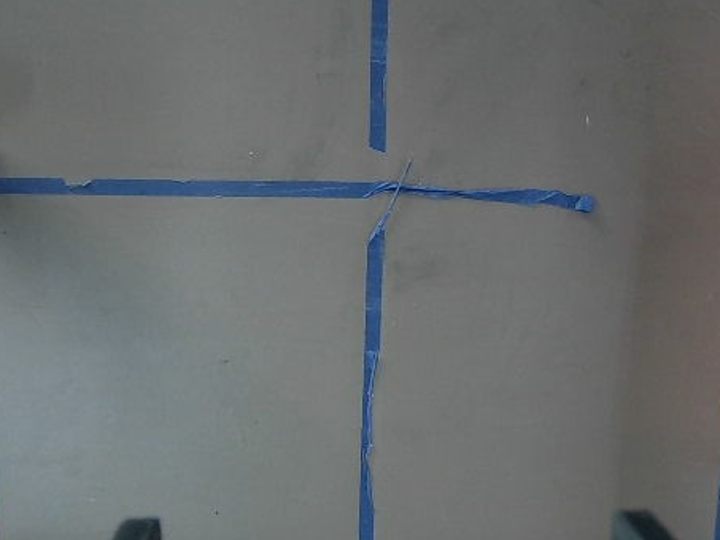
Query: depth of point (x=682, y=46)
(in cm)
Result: 45.1cm
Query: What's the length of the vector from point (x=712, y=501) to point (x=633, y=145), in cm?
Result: 23.9cm
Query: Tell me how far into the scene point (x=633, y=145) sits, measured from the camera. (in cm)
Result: 45.7cm
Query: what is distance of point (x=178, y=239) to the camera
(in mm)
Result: 446mm
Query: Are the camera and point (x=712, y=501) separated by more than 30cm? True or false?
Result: true
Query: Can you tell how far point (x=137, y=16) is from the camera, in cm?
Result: 42.6cm
